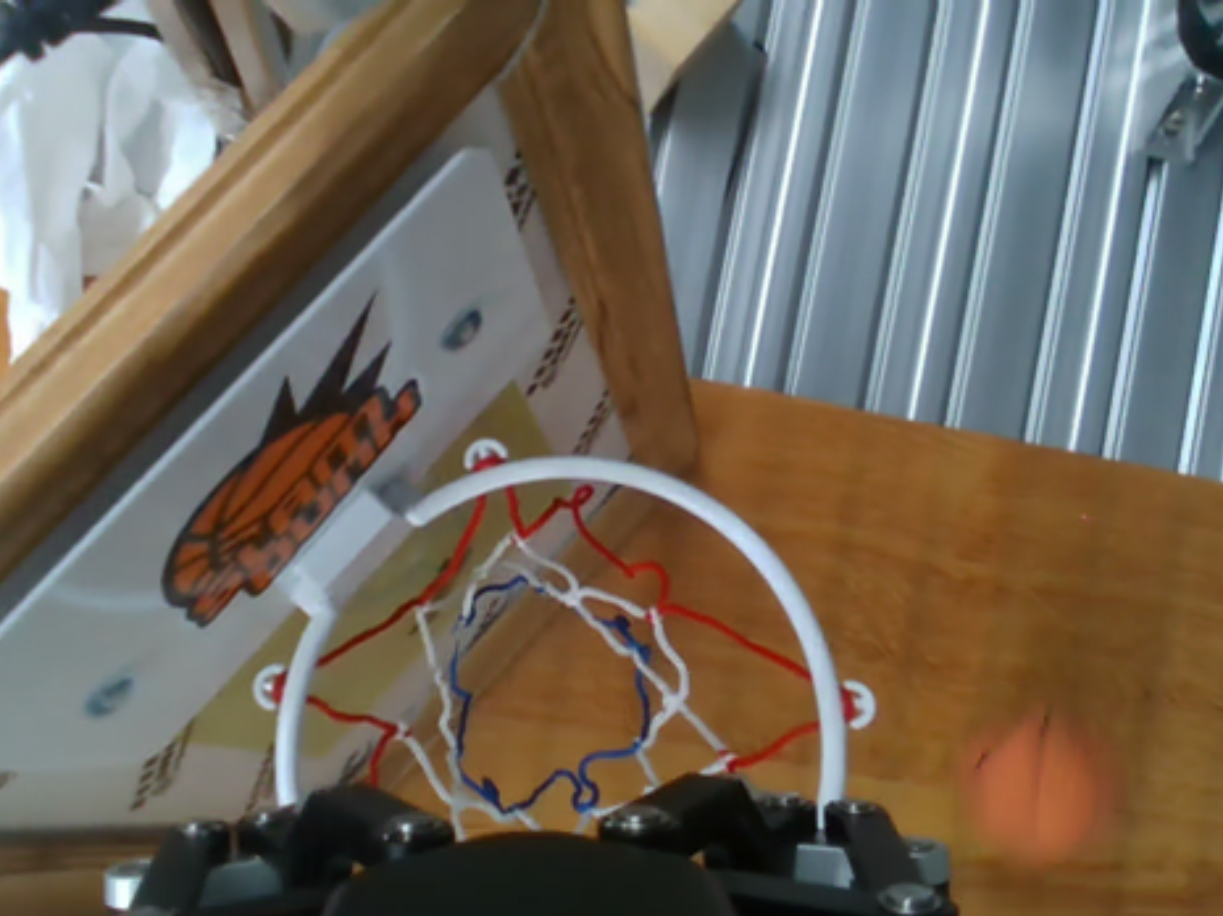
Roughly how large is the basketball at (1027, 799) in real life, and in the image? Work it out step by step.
Physical size ≈ 6.6 cm
Endpoints: (979, 831), (1097, 755)
Size in pixels = sqrt((1097 - 979)^2 + (831 - 755)^2) = 140 px
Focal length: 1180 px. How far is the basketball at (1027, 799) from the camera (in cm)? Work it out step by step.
Distance from the camera = focal length * physical size / size in pixels = 1180 * 6.6 / 140 = 55.6 cm
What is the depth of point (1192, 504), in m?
0.57
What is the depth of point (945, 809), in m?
0.55
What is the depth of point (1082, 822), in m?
0.56
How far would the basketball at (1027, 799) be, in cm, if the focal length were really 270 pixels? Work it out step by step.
Distance from the camera = focal length * physical size / size in pixels = 270 * 6.6 / 140 = 12.7 cm
